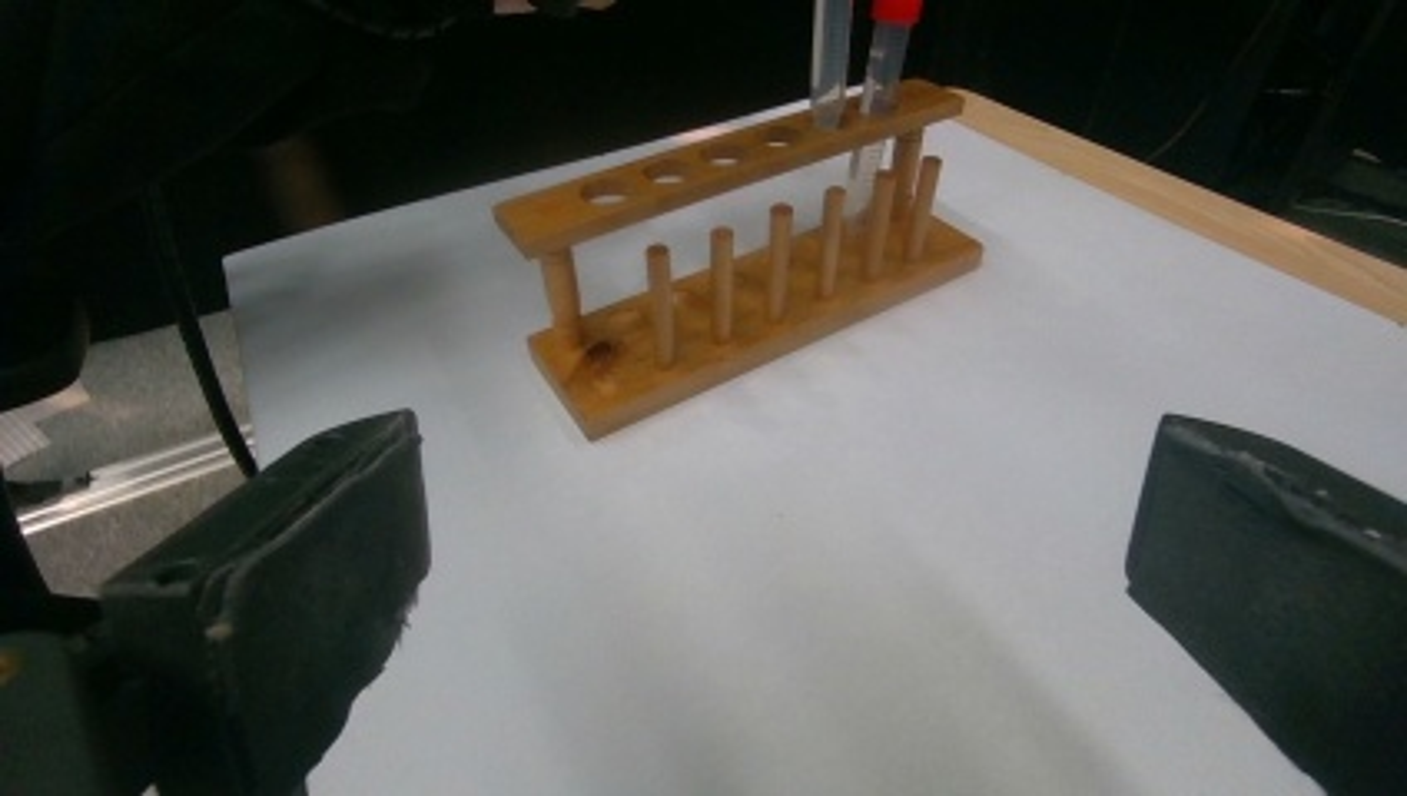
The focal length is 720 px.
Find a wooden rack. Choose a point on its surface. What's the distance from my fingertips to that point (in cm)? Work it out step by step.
Where the fingertips would meet: at (758, 439), depth ≈ 11.2 cm
Wooden rack: at (638, 356), depth ≈ 33.2 cm
Forward = object depth - fingertip depth = 33.2 - 11.2 = 22.0 cm
Right of the fingertips ≈ -3.8 cm
Down from the fingertips ≈ -2.5 cm
Distance = sqrt(forward^2 + right^2 + down^2) = sqrt(22.0^2 + (-3.8)^2 + (-2.5)^2) = 22.5 cm
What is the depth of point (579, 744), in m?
0.219
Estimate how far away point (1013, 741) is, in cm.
21.5
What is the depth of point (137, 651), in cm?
5.5
